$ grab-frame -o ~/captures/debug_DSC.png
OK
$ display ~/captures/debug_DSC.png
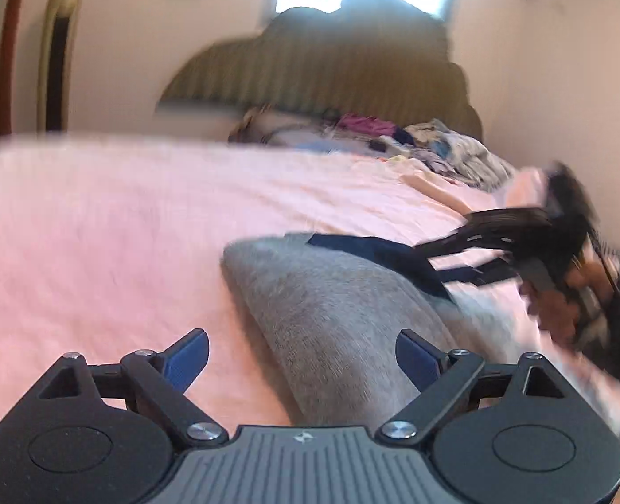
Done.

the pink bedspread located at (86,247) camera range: 28cm
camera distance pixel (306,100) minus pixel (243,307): 118cm
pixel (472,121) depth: 195cm
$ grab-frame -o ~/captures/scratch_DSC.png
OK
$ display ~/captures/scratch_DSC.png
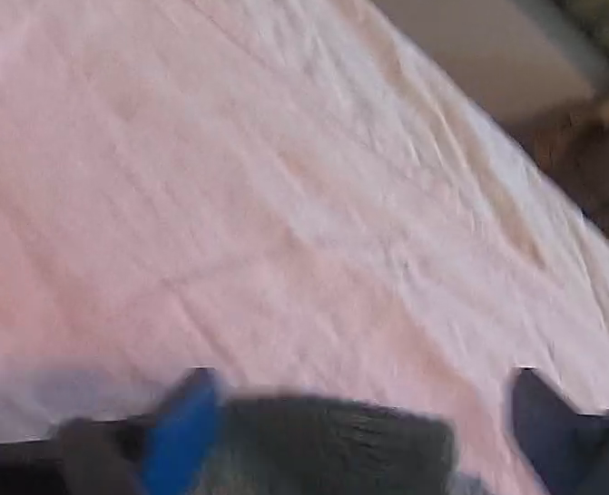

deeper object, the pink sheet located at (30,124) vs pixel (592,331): pixel (592,331)
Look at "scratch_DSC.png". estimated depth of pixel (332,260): 28cm
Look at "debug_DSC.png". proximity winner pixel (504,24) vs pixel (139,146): pixel (139,146)
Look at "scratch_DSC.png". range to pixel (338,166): 32cm
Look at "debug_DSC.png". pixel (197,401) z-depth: 19cm
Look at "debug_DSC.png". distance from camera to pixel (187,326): 24cm
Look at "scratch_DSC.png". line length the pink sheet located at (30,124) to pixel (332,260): 13cm
